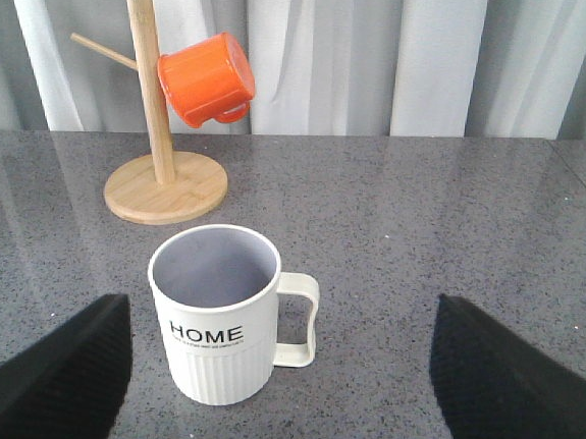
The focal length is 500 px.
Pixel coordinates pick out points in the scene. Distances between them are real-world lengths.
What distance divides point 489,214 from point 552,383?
1.581 feet

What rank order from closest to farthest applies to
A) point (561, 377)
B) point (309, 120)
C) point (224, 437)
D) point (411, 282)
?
point (561, 377) < point (224, 437) < point (411, 282) < point (309, 120)

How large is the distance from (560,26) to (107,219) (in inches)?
21.25

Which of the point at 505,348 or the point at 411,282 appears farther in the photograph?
the point at 411,282

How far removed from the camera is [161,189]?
0.537 meters

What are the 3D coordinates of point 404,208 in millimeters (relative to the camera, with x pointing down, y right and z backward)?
(-12, 118, -536)

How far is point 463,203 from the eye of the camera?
1.788ft

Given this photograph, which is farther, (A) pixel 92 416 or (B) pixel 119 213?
(B) pixel 119 213

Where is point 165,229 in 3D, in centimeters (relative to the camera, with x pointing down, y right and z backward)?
(1.0, -12.8, -50.1)

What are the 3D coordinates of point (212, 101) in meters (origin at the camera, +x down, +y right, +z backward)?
(-0.110, -0.075, -0.464)

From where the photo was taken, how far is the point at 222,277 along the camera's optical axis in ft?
1.253

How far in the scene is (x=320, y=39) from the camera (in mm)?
580

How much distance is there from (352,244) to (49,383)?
423 millimetres

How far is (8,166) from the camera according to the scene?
1.941ft

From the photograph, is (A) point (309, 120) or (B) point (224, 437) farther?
(A) point (309, 120)

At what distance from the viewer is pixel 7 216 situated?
0.513 m

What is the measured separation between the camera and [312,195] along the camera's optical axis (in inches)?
21.77

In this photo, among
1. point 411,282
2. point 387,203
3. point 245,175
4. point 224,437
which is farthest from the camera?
point 245,175

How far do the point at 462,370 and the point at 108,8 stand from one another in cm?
62.5

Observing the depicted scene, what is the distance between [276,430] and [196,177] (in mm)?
304

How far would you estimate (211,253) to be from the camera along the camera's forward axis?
14.24 inches

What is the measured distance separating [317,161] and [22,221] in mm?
329

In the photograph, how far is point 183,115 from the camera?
46.6cm
